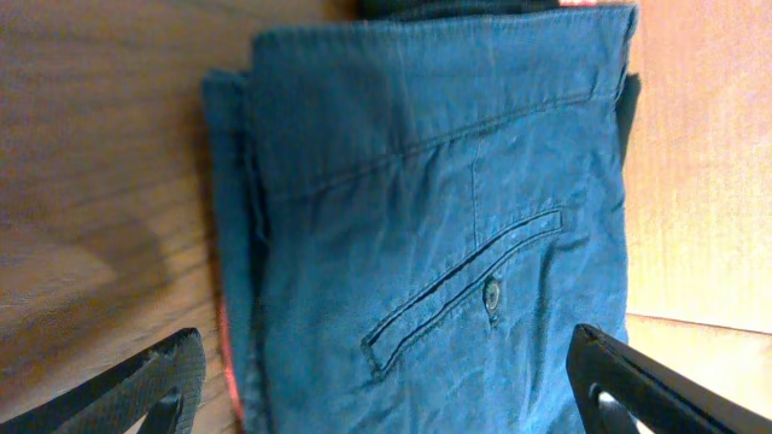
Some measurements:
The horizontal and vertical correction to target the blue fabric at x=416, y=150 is 12 millimetres right and 35 millimetres up.
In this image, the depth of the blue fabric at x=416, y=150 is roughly 135 millimetres.
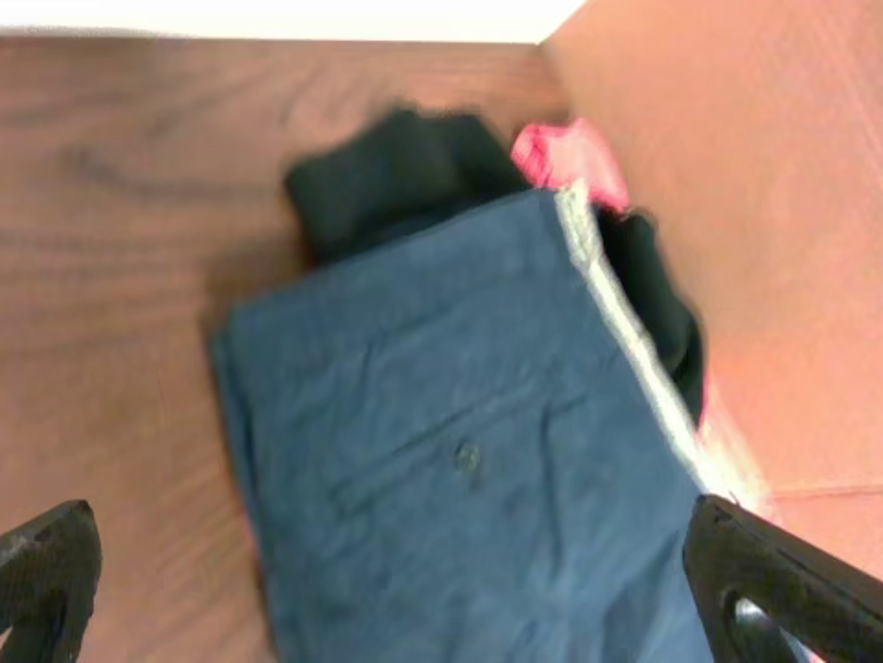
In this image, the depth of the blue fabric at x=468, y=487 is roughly 295 millimetres.
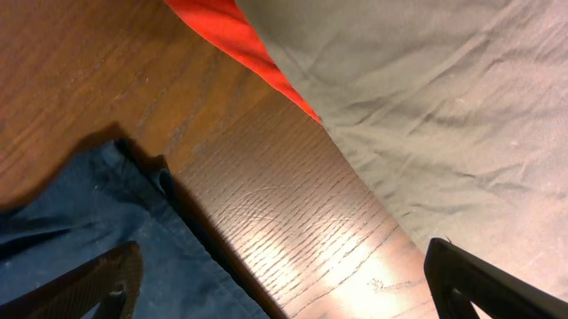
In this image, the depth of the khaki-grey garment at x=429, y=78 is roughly 193 millimetres.
